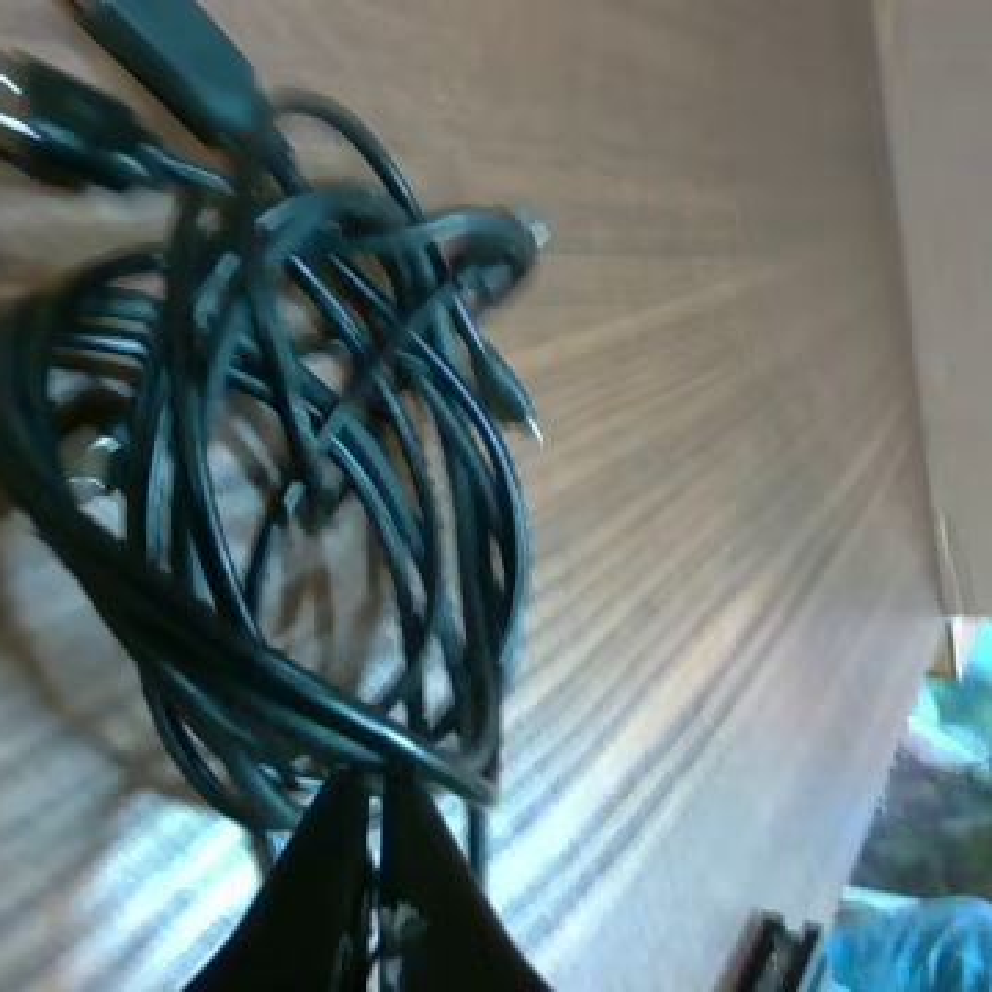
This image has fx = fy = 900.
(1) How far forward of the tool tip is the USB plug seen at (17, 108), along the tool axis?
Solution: approx. 59 millimetres
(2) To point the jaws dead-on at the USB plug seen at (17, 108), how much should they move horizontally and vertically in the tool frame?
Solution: 48 millimetres to the left; 67 millimetres up
